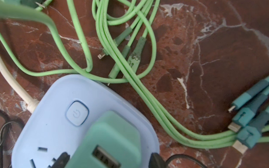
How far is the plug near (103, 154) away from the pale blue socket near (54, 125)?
around 6.4 cm
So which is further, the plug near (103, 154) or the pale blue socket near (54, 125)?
the pale blue socket
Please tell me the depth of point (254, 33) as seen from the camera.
around 14.7 cm
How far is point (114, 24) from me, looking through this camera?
around 13.3 cm
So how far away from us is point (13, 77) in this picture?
around 12.4 cm
